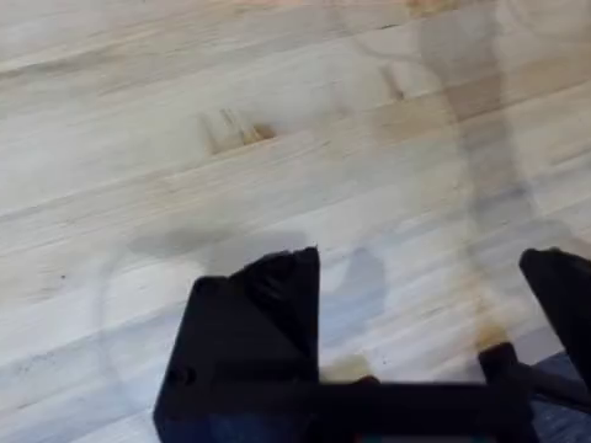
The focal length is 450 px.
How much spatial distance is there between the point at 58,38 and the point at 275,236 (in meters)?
0.30

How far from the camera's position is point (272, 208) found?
19.58 inches

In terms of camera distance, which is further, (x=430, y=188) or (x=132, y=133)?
(x=430, y=188)

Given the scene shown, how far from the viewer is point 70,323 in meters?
0.45

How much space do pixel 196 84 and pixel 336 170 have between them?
180mm

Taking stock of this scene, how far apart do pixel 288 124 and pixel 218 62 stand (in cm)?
10.2

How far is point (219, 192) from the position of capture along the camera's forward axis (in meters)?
0.49

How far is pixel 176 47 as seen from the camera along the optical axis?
1.618ft

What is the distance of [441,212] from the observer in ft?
1.74

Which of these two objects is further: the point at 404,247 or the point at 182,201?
the point at 404,247

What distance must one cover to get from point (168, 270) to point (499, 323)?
0.39 meters

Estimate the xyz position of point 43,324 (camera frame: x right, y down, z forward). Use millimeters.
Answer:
(-245, 100, 450)

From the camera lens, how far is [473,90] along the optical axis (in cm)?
55.2

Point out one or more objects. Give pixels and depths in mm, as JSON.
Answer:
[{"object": "table", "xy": [115, 123], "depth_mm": 476}]

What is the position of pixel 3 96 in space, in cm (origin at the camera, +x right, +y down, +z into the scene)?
(-28.8, -12.3, 46.0)

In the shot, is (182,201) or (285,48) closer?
(182,201)

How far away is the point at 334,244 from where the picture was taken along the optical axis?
0.51 meters

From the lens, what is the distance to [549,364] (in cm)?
53.9
